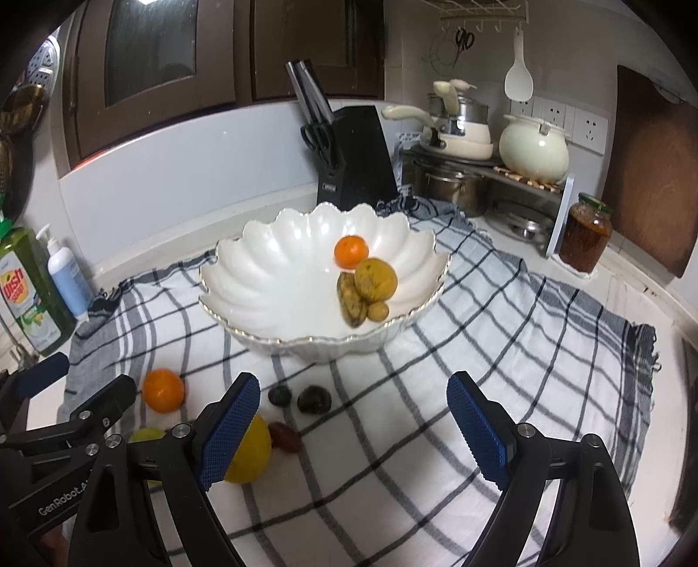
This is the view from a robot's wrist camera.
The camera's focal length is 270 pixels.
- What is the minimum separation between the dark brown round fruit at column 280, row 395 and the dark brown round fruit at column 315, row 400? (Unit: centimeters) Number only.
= 1.1
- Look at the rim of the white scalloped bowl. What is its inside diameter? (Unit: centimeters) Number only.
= 27.4
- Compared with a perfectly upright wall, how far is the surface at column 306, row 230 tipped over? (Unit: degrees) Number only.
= 41
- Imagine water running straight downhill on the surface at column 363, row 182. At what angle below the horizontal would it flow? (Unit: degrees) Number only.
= 89
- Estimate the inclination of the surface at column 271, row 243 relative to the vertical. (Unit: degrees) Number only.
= 38
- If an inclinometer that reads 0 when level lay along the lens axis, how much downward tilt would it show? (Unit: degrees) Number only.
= 37
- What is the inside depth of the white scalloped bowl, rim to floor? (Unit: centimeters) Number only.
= 6.5
